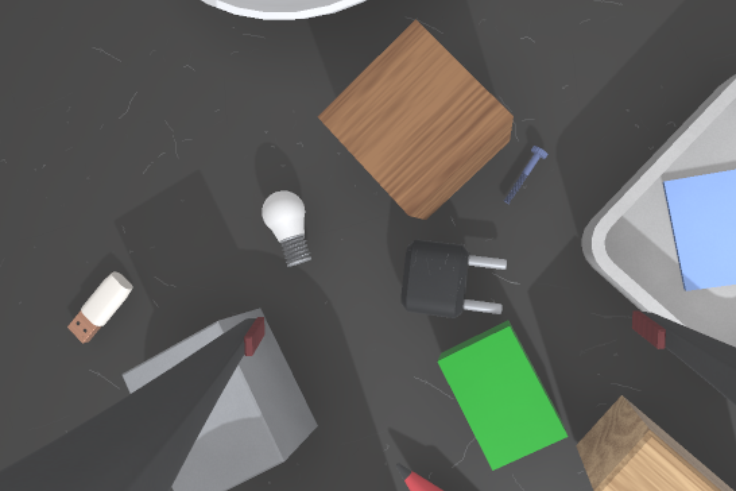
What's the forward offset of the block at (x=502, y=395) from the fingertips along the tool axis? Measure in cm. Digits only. 6.5
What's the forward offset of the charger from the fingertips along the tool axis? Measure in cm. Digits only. 7.7
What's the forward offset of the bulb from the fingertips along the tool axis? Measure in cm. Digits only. 9.8
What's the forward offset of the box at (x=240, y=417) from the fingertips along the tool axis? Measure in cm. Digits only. 5.9
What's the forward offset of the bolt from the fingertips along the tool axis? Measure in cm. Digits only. 9.3
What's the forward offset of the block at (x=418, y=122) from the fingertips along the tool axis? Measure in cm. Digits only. 5.9
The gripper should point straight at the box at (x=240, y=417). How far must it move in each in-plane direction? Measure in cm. 7.5 left / 6.0 down
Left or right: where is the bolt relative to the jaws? right
